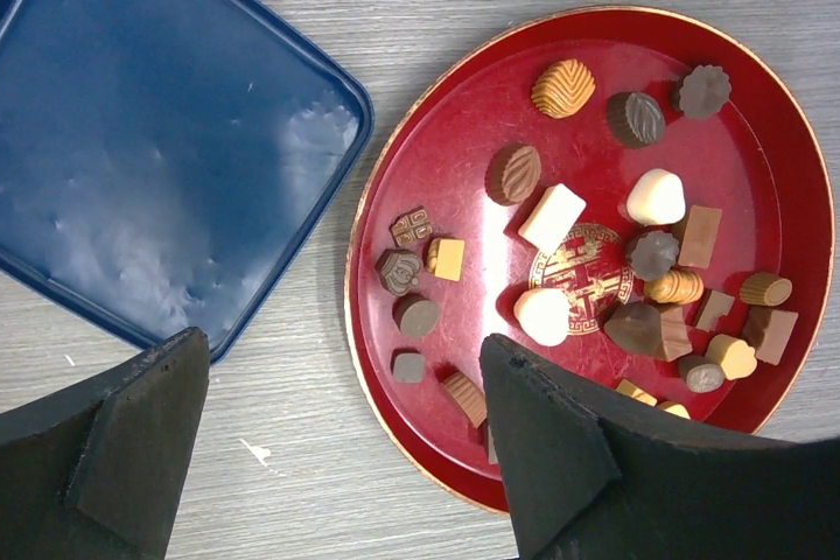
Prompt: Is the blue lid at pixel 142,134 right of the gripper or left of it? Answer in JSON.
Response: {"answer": "left"}

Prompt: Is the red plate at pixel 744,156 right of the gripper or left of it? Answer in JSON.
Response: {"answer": "right"}

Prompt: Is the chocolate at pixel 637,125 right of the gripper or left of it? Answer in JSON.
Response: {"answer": "right"}

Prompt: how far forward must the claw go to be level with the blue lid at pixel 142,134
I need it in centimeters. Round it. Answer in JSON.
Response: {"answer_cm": 15}

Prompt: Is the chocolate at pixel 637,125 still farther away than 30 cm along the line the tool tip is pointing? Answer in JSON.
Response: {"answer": false}

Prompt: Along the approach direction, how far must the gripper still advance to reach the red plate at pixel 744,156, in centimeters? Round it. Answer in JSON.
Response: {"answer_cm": 18}

